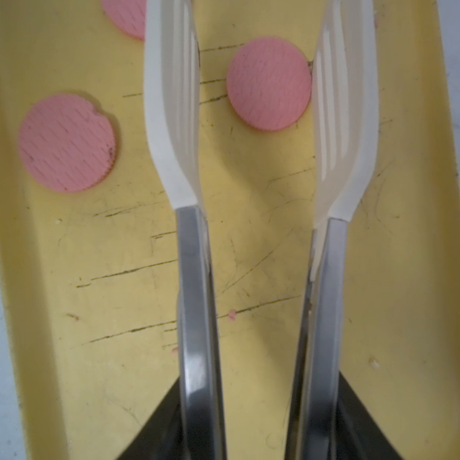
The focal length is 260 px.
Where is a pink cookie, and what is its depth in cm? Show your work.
Location: (64, 135)
Edges: (30, 109), (102, 179)
Size in pixels = √((102 - 30)² + (179 - 109)²) = 100 px
Real size ≈ 4.3 cm
Distance = focal length · real size / size in pixels = 260 · 4.3 / 100 = 11.2 cm
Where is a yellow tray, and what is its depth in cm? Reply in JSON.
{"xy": [85, 248], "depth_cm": 12.2}
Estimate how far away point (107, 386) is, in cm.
12.4
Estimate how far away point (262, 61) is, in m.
0.13
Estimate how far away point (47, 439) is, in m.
0.12
